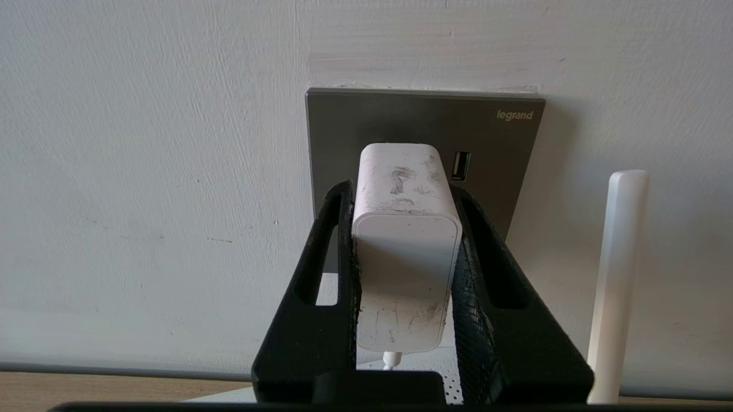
**Compared with the wall socket at (492, 149), is the adapter at (405, 240) farther from the camera? Answer yes or no.**
No

**Compared with pixel (513, 224), is pixel (375, 87) farther from the camera? Answer yes or no.**
No

**Compared with pixel (395, 91), is pixel (688, 324) farther from the camera? Answer yes or no.**
Yes

**Compared with pixel (442, 105), is pixel (110, 169) farther from the camera? Answer yes or no.**
Yes

